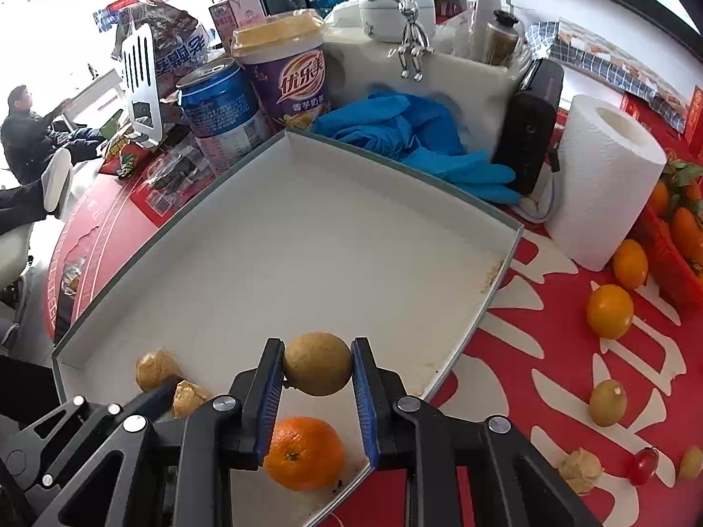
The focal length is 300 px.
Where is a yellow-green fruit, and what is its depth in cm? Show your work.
Location: (317, 363)
Edge pixels: (317, 331), (317, 396)
Size in the image = 396 - 331 = 65 px
Actual size ≈ 2.5 cm
Depth = focal length × actual size / size in the image = 300 × 2.5 / 65 = 11.5 cm
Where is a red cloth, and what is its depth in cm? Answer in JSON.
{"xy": [557, 375], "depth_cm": 12.4}
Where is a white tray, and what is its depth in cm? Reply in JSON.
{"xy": [412, 200], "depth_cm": 19.8}
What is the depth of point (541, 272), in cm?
16.1
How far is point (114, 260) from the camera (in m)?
0.26
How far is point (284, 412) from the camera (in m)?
0.15
